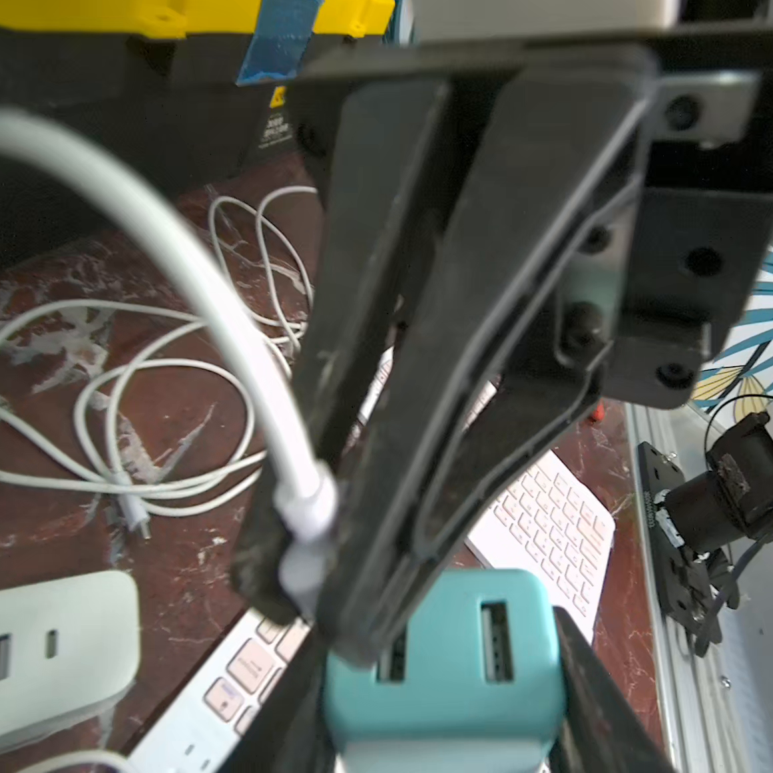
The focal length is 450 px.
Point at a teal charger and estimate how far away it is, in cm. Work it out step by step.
Position in the image: (454, 638)
Endpoints: (326, 671), (563, 671)
Size in the image = 563 - 326 = 237 px
Physical size ~ 3.9 cm
Depth = focal length * physical size / size in the image = 450 * 3.9 / 237 = 7.4 cm
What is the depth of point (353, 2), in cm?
32.8
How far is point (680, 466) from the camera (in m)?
0.57
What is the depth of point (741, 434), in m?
0.40
